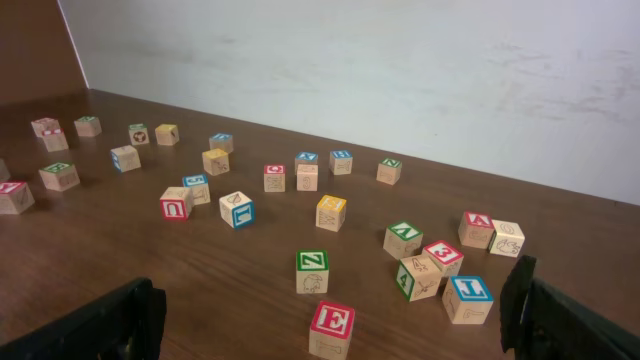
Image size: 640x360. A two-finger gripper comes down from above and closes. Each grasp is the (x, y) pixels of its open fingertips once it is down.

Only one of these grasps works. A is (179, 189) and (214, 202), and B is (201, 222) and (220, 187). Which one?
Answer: A

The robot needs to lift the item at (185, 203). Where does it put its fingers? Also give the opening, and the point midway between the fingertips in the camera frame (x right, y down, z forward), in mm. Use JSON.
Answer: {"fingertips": [[158, 216], [214, 190]], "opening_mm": 85, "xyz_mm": [-173, 32, 435]}

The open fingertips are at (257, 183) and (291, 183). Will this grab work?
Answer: Yes

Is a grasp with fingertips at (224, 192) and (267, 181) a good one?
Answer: No

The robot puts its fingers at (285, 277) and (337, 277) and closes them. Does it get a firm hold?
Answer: Yes

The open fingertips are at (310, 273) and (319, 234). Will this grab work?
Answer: No

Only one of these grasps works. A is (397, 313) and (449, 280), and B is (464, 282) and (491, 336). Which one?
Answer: B

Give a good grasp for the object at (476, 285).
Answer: [[435, 306], [491, 307]]

